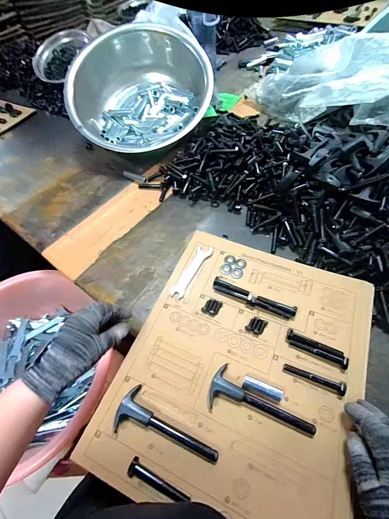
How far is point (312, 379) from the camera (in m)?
0.322
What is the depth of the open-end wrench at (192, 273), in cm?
43.4
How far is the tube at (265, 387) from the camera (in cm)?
32.8
